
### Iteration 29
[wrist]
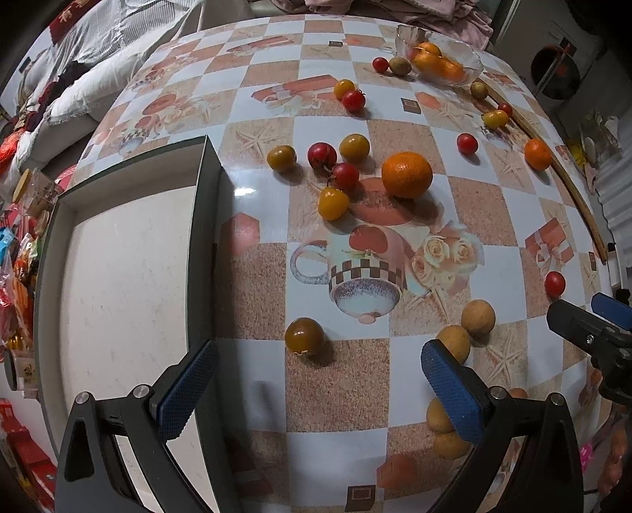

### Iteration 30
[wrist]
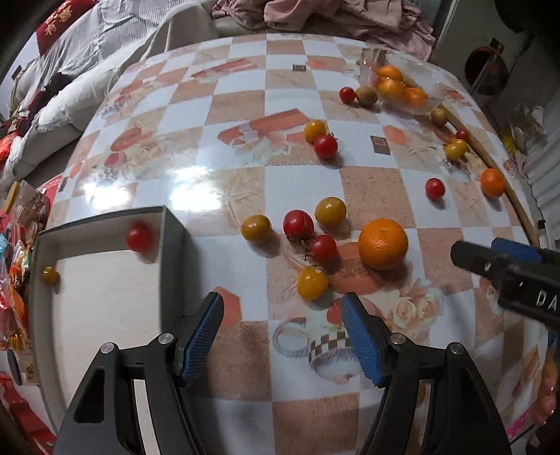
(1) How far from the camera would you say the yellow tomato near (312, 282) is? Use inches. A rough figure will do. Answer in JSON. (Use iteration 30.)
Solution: {"estimate_in": 5}
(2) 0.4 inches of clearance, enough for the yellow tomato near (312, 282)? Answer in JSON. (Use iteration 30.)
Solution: {"estimate": false}
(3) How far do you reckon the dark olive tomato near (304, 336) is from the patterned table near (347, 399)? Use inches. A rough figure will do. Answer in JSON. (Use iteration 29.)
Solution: {"estimate_in": 2}
